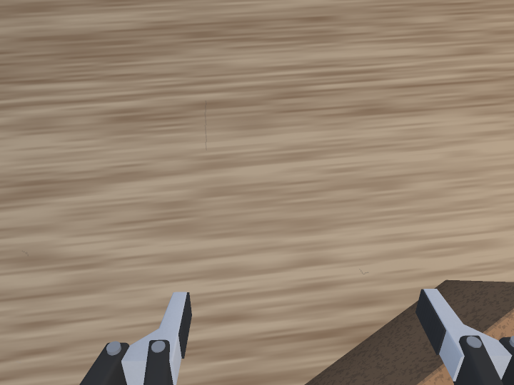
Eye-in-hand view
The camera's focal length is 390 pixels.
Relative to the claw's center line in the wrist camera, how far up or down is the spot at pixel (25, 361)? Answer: Down by 62 millimeters
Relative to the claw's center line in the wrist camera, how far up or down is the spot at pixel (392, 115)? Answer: Up by 42 millimeters
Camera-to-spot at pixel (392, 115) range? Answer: 253 millimeters
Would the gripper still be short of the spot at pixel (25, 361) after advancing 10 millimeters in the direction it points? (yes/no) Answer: Yes
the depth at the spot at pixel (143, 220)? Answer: 228 millimeters
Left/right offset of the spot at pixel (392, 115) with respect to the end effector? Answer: Right by 70 millimeters
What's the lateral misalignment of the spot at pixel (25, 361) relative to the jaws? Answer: Left by 144 millimeters
